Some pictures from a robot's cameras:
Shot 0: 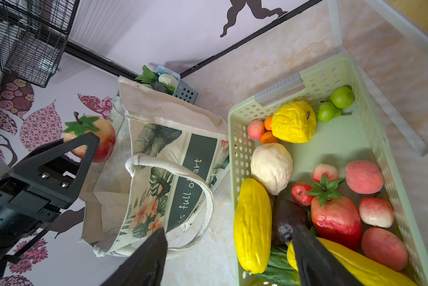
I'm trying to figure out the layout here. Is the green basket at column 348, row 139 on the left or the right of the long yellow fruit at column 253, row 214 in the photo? right
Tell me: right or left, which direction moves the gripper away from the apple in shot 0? left
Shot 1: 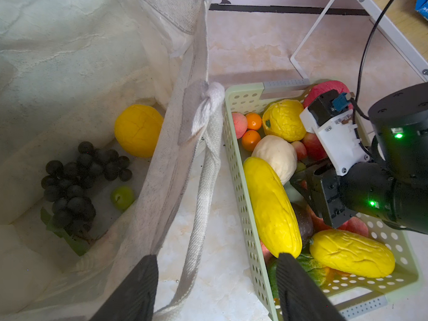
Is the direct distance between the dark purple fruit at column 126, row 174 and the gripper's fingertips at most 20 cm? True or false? false
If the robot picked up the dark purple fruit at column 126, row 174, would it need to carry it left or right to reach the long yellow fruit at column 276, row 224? right
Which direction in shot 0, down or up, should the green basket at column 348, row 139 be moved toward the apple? down
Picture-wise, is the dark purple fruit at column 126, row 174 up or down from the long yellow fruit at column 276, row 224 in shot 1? up
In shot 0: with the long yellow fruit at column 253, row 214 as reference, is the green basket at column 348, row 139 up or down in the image up
